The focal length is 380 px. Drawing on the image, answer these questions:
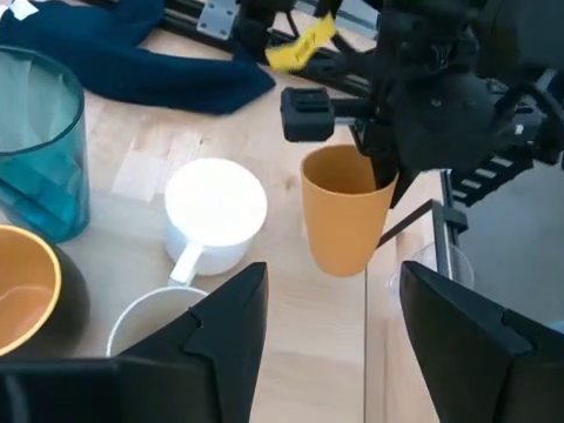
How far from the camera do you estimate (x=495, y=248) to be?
1.782 meters

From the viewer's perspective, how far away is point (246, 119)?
0.568 meters

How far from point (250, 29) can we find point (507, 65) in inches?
19.82

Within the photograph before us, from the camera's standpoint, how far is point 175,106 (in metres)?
0.539

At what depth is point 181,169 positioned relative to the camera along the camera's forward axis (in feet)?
1.099

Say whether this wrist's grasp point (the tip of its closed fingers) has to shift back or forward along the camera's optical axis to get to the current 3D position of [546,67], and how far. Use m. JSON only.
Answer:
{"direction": "forward", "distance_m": 0.058}

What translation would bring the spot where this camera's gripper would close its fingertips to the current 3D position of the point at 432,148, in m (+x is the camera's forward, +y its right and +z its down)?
(0.104, 0.070, -0.056)

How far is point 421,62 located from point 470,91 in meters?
0.034

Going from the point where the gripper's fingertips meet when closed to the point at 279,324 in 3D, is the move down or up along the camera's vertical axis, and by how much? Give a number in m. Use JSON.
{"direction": "down", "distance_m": 0.095}

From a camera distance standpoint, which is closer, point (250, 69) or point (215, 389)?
point (215, 389)

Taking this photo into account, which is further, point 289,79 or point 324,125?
point 289,79

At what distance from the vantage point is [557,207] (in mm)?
2086

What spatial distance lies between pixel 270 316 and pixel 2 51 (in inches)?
11.94

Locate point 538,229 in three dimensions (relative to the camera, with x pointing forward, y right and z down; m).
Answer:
(1.947, 1.371, 0.097)

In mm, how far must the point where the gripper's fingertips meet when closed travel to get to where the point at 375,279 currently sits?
411

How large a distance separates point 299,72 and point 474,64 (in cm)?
46.1

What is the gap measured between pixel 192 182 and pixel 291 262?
15.2 centimetres

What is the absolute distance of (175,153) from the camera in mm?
504

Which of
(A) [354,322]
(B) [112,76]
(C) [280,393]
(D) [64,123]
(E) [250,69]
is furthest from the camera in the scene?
(E) [250,69]

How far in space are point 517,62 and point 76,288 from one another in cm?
30.1

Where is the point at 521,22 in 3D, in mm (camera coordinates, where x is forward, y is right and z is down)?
(150, 98, -77)

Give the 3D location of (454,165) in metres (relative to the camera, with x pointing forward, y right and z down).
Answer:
(0.223, 0.103, -0.028)

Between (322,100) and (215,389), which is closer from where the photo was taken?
(215,389)

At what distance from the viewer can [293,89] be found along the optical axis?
26.8 centimetres

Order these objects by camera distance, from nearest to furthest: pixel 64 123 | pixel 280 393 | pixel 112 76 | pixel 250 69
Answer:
pixel 64 123 < pixel 280 393 < pixel 112 76 < pixel 250 69

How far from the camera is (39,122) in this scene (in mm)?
299

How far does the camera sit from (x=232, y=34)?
61.2cm
